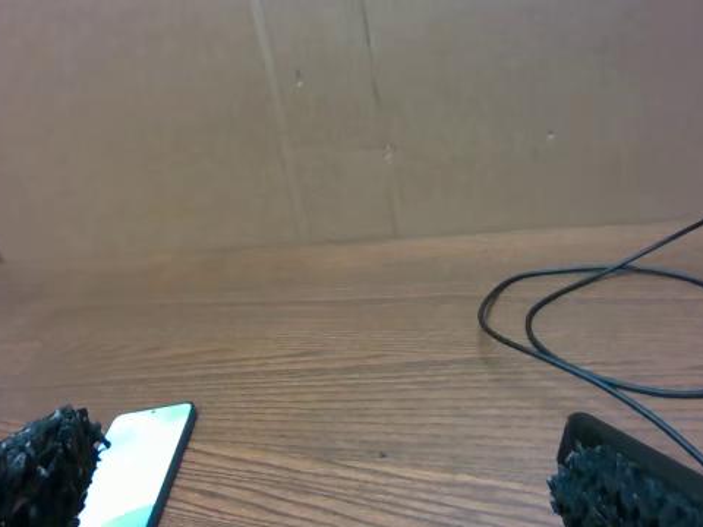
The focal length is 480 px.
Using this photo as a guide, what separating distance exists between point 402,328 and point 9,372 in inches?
17.60

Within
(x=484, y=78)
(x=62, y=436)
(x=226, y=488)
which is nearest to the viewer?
(x=62, y=436)

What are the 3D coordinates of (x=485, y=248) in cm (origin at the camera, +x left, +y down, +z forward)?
(-15.9, -1.8, 57.4)

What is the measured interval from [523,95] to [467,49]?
0.268ft

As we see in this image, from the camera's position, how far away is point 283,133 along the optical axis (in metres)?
0.642

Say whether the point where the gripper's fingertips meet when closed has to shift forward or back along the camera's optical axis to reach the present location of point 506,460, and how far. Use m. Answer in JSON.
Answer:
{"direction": "forward", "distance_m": 0.209}

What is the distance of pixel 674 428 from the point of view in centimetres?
30.1

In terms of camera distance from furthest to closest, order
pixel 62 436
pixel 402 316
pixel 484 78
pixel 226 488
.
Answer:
pixel 484 78 → pixel 402 316 → pixel 226 488 → pixel 62 436

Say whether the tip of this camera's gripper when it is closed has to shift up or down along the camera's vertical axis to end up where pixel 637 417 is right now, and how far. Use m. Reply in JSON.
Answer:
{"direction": "down", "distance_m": 0.066}

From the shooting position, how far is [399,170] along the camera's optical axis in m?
0.615

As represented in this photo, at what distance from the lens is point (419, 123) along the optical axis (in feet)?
1.913

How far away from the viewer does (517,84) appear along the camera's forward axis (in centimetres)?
53.5

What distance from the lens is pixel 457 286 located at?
508mm

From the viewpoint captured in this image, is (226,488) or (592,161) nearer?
(226,488)

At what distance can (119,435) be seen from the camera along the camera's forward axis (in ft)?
1.247

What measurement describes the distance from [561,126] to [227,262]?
47.2 centimetres

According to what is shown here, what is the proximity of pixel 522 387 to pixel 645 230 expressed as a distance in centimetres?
29.8

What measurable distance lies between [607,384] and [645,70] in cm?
34.5

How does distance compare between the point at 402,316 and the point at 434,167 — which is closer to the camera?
the point at 402,316

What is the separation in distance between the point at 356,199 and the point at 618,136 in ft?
1.031

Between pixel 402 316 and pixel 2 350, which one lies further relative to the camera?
pixel 2 350

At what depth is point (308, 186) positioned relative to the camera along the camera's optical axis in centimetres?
66.4

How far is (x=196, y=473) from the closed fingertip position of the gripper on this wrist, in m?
0.292

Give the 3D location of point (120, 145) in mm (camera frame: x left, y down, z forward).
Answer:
(364, -186, 730)

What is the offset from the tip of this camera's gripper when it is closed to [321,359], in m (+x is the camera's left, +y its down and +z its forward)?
(0.024, 0.054, 0.342)

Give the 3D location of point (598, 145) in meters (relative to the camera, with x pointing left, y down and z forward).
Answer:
(-0.274, -0.131, 0.536)

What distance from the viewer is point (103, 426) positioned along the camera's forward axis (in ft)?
1.327
